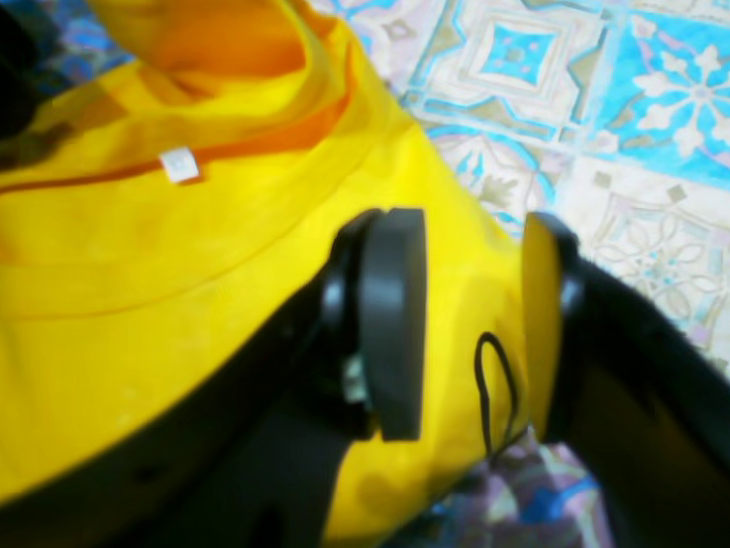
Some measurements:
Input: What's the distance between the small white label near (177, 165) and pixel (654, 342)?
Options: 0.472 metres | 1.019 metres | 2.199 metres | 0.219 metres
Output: 0.219 metres
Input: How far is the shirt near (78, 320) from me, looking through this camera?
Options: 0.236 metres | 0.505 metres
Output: 0.236 metres
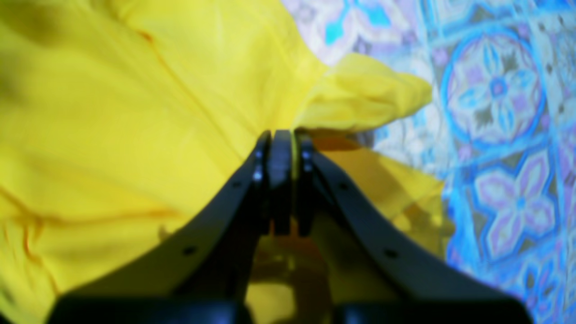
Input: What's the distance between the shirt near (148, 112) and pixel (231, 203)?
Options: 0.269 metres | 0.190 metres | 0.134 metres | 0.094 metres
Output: 0.094 metres
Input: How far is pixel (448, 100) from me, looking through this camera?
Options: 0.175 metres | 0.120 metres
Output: 0.175 metres
